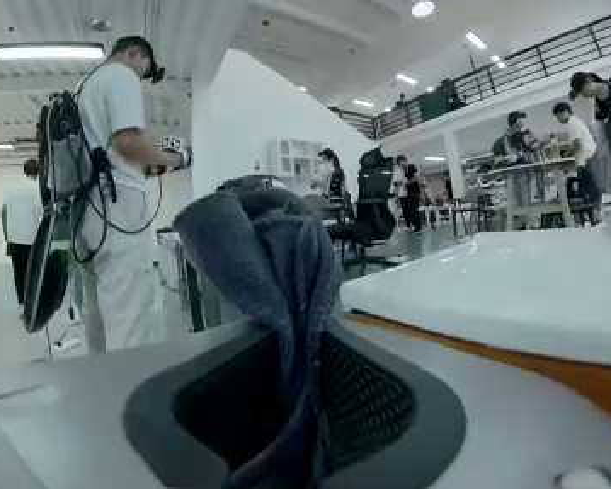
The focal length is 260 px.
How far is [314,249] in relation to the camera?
0.357ft

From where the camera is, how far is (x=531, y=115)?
13.071 feet

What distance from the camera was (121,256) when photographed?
2.730 feet

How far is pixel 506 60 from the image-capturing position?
3883mm

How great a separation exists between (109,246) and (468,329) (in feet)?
3.37

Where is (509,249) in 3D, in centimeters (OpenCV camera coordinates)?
(33.7, 2.1, 36.5)

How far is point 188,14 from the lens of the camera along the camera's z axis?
175.8cm

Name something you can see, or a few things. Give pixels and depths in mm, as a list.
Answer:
- dark blue cloth [268, 253]: 109 mm

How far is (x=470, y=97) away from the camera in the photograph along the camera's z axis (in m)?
5.05

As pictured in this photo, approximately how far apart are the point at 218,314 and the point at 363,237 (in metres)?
1.34

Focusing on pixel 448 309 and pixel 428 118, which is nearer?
pixel 448 309

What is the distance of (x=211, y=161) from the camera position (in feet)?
10.25

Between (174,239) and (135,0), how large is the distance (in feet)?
8.03

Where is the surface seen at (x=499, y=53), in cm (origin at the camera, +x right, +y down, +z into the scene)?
(453.5, -415.7, 401.9)

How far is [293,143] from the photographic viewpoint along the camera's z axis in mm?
4118

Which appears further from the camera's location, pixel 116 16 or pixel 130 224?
pixel 116 16

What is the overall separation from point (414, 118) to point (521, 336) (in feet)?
25.32

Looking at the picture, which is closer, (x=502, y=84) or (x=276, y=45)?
(x=502, y=84)
